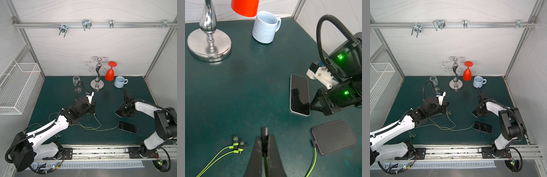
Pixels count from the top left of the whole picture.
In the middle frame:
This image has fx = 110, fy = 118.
How far is point (x=313, y=50) to the earphone plug near (x=264, y=131)? Answer in mm. No need to be exact. Answer: 567 mm
From where the camera is, is point (x=286, y=51) the more distant one compared to the earphone plug near (x=264, y=131)? (yes/no) Answer: yes
Work out how far point (x=227, y=161) is from point (x=226, y=170). Answer in mm. No need to be exact. Answer: 17 mm
Please compare point (x=187, y=148) and point (x=190, y=78) and say which is nearer to the camera. Answer: point (x=187, y=148)
